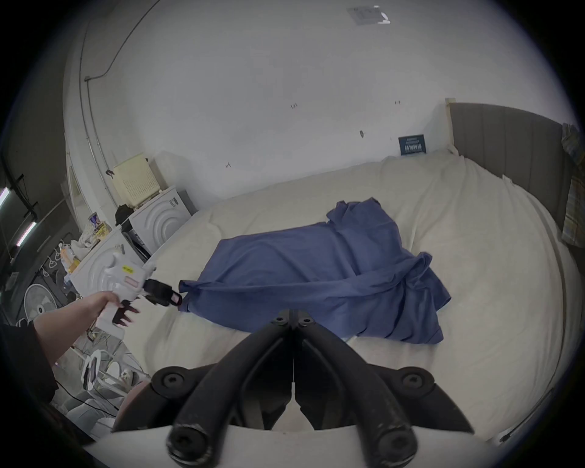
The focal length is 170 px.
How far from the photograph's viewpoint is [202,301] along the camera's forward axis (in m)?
0.415

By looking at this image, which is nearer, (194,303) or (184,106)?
(194,303)

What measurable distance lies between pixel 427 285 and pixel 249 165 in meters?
1.248

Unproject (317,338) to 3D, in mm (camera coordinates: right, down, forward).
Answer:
(12, 50, 73)

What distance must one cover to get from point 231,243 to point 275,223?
0.185m

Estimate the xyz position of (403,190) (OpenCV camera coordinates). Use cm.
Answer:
(38.4, -15.2, 50.7)

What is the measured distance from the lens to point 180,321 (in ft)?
1.253

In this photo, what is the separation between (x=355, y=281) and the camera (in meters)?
0.309

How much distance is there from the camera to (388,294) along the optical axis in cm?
26.6

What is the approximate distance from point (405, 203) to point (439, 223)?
0.138 metres

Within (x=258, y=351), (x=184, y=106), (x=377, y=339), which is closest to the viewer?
(x=258, y=351)

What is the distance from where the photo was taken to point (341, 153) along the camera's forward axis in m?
0.974

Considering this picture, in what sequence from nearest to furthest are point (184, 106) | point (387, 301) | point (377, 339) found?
point (377, 339) < point (387, 301) < point (184, 106)

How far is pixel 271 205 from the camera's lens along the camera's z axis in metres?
0.814

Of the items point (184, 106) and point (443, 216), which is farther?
point (184, 106)

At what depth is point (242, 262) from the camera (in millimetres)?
508

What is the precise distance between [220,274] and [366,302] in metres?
0.404

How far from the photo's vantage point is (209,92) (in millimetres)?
879

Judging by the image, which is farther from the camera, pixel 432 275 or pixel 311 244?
pixel 311 244

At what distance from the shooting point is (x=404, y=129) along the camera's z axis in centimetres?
76.3

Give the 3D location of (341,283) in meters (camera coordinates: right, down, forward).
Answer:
(0.096, 0.095, 0.321)

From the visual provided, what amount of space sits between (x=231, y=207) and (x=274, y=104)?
71.7 cm

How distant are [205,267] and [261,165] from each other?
33.96 inches
